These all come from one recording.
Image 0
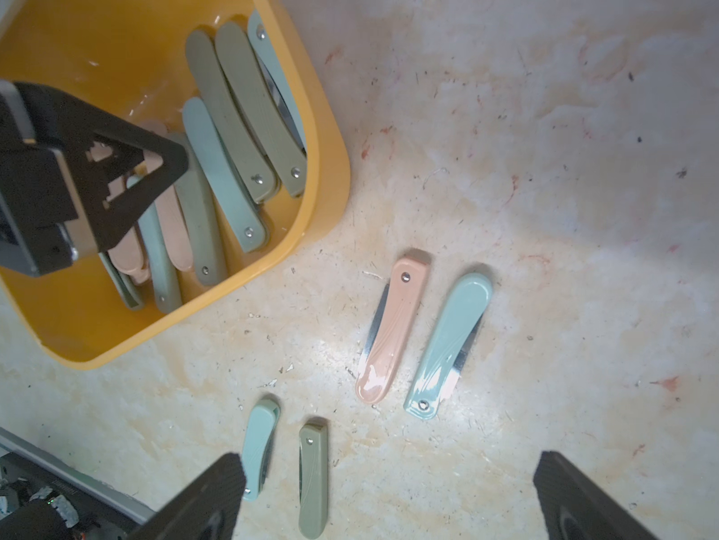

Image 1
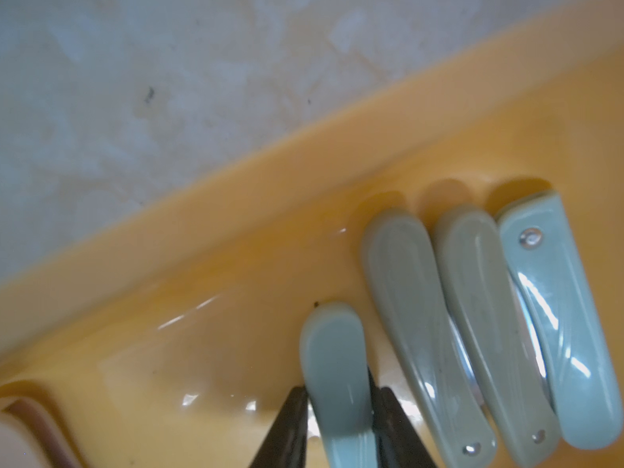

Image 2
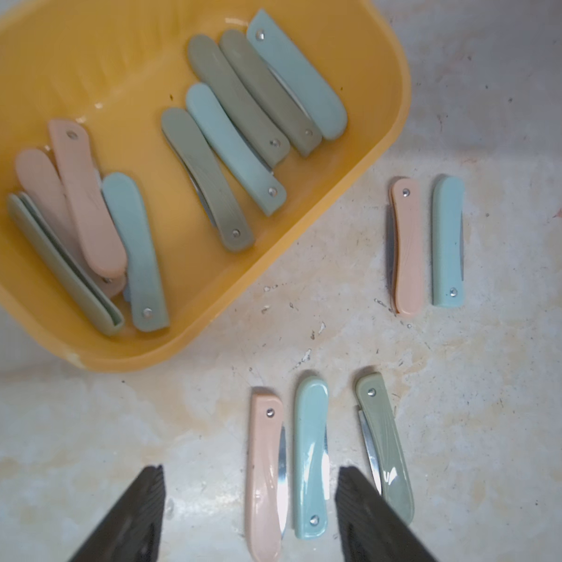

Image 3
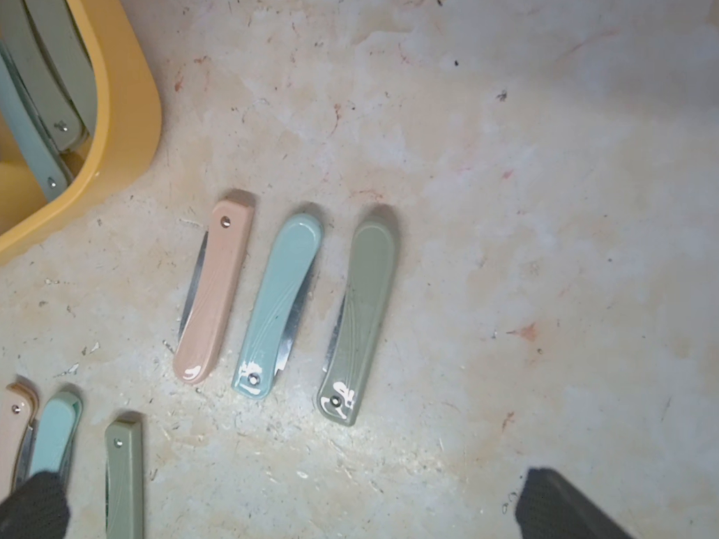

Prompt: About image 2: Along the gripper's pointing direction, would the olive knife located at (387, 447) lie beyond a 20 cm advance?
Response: no

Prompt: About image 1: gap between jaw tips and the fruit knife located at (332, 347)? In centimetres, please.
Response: 2.4 cm

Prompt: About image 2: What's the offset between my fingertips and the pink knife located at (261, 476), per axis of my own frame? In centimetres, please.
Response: 1.5 cm to the right / 10.2 cm down / 6.8 cm forward

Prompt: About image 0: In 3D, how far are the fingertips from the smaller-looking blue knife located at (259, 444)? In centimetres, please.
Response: 19.8 cm

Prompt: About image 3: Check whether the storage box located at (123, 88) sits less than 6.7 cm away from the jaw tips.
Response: no

